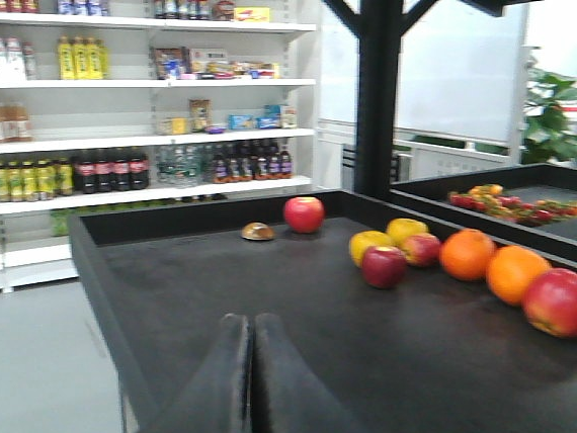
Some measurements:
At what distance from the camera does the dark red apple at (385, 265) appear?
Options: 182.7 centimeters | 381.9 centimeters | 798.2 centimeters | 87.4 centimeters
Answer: 87.4 centimeters
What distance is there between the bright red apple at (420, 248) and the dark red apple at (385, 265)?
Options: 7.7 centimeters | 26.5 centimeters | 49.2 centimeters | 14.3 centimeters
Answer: 14.3 centimeters
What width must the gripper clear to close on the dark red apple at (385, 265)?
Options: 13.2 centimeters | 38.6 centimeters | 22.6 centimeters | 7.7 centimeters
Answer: 7.7 centimeters
